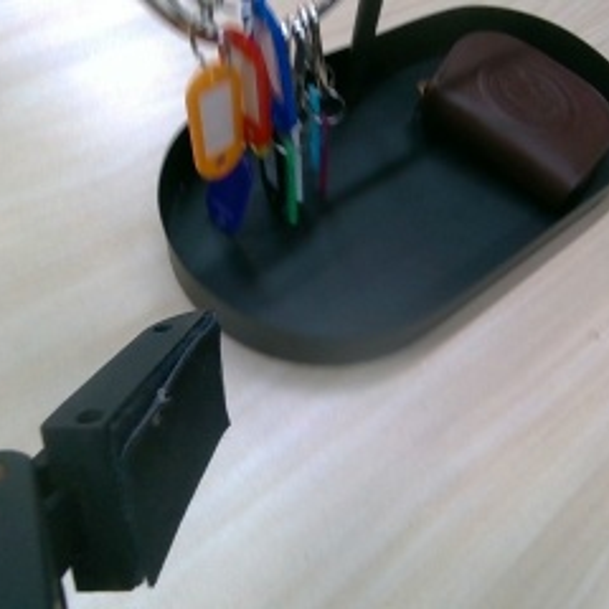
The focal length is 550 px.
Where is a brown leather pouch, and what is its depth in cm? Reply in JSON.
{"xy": [511, 107], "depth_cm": 30.1}
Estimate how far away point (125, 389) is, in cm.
7.2
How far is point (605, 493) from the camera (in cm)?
23.8
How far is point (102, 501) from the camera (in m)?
0.066
